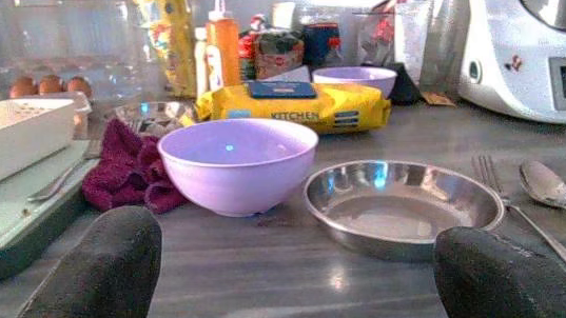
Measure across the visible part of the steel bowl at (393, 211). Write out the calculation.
Physical size: about 14.4 cm
Opposite edges: (309, 211), (504, 211)
Apparent size = 504 - 309 = 195 px
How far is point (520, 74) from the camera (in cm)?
59.9
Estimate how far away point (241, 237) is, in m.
0.345
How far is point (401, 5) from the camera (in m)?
0.747
